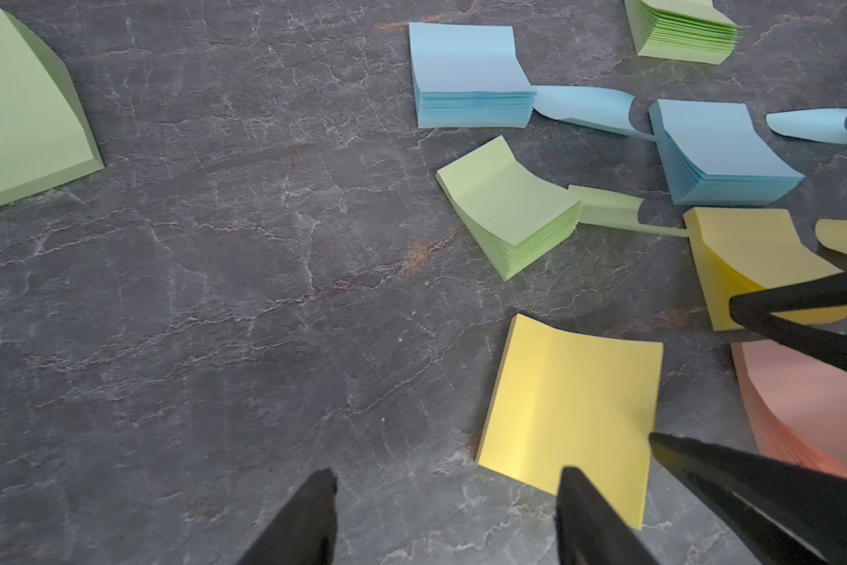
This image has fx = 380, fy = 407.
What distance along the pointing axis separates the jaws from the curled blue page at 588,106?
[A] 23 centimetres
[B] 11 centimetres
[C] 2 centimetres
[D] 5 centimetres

A

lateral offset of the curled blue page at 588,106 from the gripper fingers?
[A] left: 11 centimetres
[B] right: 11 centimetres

B

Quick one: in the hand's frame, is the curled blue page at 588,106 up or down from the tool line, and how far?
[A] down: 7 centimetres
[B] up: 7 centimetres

B

